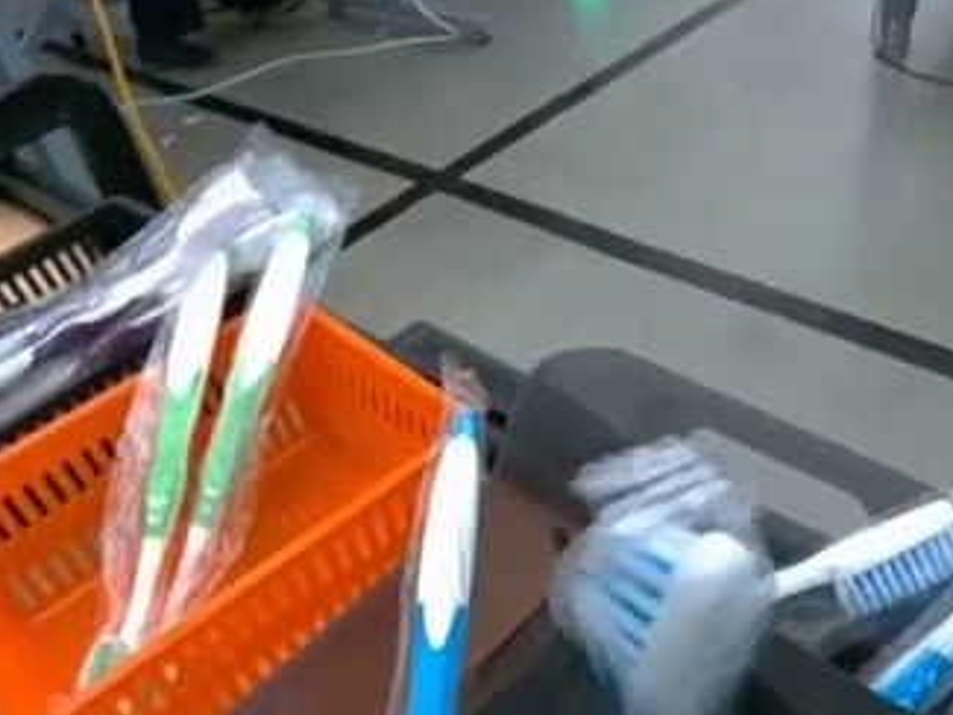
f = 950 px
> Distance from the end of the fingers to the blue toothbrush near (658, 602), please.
20 mm.
